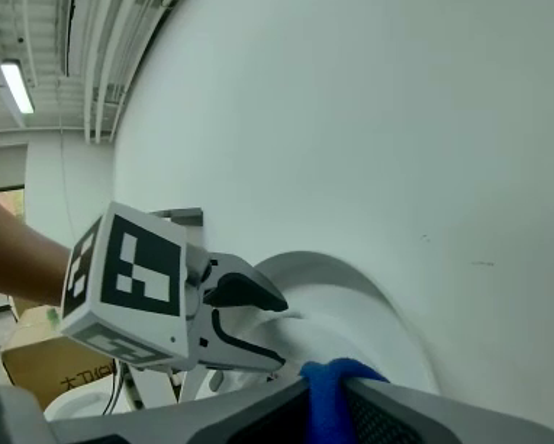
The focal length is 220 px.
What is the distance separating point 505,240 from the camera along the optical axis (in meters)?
0.14

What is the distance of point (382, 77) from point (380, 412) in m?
0.35

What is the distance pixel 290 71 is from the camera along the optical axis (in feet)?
1.29

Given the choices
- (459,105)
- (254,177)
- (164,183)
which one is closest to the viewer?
(459,105)

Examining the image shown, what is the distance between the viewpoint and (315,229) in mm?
331

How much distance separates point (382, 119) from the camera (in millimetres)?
258

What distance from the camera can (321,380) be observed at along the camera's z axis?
8.2 centimetres

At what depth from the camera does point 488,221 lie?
15.9cm

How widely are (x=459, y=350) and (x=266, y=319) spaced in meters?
0.25

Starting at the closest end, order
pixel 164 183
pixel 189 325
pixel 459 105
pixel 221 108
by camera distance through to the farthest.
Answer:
pixel 189 325 < pixel 459 105 < pixel 221 108 < pixel 164 183

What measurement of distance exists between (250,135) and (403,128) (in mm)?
319

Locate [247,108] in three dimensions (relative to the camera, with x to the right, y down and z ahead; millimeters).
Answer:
(-72, -252, 491)

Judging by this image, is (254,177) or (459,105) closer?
(459,105)

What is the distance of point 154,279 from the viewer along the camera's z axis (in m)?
0.13

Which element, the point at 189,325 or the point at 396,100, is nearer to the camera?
the point at 189,325

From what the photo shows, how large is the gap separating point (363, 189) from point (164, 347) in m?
0.27

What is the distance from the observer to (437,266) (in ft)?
0.64

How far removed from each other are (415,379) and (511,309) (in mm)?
127

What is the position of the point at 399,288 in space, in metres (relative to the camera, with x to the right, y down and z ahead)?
(0.145, 0.076, 0.226)

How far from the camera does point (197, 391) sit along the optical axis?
0.29 meters

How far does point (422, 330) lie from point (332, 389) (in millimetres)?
197

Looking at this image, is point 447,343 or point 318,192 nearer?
point 447,343

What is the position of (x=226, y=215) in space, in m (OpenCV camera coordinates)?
(-0.117, -0.016, 0.533)
